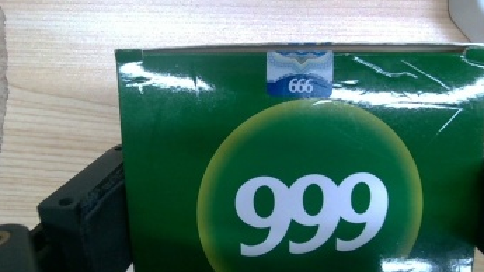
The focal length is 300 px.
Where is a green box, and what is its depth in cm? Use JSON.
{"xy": [305, 146], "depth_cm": 6.9}
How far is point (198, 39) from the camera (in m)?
0.138
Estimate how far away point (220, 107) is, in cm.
6.7
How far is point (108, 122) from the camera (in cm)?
14.0
